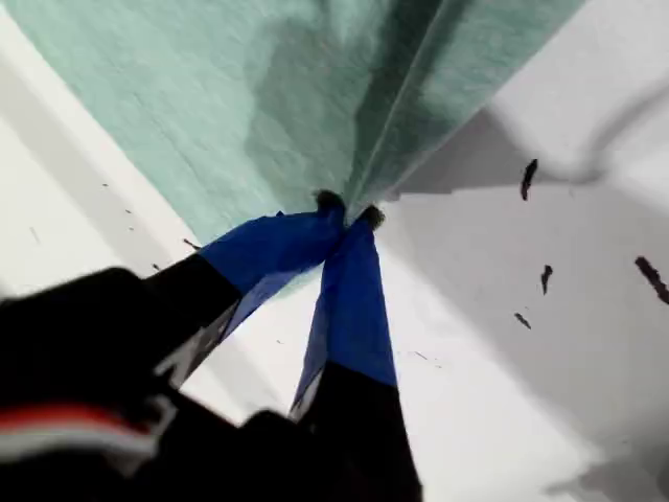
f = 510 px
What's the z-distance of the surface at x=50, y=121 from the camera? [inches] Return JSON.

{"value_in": 8.4}

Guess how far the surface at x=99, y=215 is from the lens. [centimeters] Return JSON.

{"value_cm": 23.6}

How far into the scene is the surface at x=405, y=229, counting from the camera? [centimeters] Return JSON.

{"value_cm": 16.1}

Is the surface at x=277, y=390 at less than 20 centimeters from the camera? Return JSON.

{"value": false}

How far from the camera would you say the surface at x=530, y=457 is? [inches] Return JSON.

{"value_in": 7.6}

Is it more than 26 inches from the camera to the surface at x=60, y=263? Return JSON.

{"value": false}

